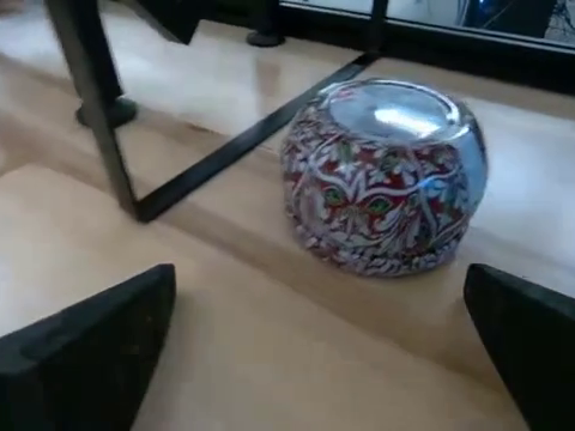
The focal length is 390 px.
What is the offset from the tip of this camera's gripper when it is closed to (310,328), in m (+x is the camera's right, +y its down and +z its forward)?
(-0.005, 0.010, -0.011)

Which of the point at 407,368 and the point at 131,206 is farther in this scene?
the point at 131,206

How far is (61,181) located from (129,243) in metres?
0.047

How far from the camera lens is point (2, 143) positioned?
0.536 ft

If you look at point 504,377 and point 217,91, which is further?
point 217,91

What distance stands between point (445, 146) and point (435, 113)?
16 mm

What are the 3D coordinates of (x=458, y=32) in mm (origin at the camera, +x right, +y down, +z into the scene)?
(103, -111, 232)

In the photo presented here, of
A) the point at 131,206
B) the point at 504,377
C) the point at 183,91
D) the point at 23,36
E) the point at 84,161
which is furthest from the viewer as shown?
the point at 23,36

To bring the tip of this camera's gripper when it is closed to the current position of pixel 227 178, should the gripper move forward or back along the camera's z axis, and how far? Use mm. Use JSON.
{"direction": "forward", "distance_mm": 37}

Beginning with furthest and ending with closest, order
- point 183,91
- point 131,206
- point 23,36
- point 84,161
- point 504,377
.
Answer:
1. point 23,36
2. point 183,91
3. point 84,161
4. point 131,206
5. point 504,377

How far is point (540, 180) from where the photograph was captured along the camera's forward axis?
15.0 cm

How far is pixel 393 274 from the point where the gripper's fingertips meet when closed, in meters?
0.019

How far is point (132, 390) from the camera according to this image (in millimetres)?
82

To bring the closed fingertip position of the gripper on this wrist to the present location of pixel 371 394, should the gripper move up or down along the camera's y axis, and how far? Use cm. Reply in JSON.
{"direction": "down", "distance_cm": 2.1}

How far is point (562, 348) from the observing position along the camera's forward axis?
7.3 centimetres

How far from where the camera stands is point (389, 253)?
10.3 cm

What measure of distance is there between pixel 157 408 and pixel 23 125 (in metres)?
0.154

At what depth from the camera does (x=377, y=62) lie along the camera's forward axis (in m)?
0.239

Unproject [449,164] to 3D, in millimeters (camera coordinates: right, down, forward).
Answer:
(40, -13, 96)

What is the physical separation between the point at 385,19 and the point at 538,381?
229mm

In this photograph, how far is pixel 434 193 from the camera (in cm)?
9.5

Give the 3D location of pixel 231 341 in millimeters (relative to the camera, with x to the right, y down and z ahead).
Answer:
(-14, 31, 95)

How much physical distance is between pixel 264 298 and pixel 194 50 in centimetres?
20.3

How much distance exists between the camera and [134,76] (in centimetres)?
22.0

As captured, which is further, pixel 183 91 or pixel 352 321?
pixel 183 91

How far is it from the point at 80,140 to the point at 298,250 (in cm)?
11.2

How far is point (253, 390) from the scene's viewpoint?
0.086 m
